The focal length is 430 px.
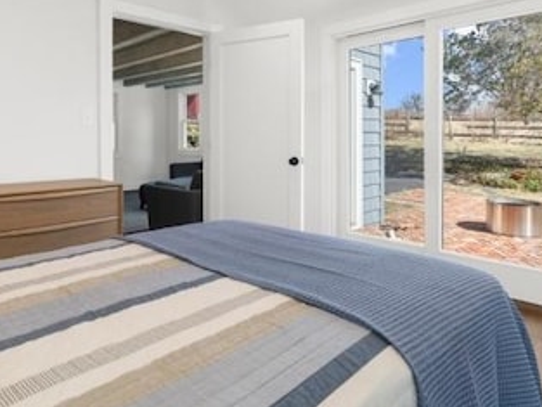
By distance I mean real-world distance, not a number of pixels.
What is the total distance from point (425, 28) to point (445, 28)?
5.7 inches

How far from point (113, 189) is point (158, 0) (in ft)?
5.07

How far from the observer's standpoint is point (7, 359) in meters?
0.92

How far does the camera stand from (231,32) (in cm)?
338

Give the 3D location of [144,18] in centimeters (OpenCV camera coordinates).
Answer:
(-95, -141, 315)

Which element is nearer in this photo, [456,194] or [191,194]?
[456,194]

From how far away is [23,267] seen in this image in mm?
1451

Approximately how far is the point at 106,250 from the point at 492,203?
2.34m

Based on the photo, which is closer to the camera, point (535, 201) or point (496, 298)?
point (496, 298)

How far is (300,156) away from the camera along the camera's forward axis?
3.10 metres

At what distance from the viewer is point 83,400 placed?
2.58ft

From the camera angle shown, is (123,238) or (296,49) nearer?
(123,238)

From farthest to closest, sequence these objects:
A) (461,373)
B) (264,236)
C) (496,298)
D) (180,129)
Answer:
(180,129) → (264,236) → (496,298) → (461,373)

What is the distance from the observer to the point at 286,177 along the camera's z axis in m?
3.21

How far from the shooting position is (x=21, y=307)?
3.80 feet

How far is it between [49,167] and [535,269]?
309cm

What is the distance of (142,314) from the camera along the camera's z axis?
1114 mm

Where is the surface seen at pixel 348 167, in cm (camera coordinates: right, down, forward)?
(64, -32, 347)

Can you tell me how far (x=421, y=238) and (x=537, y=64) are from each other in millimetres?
1396

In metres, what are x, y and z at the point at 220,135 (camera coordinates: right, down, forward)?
(-0.41, -0.59, 3.62)

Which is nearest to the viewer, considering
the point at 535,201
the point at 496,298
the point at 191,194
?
the point at 496,298

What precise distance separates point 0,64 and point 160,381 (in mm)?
2536

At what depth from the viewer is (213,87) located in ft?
11.8
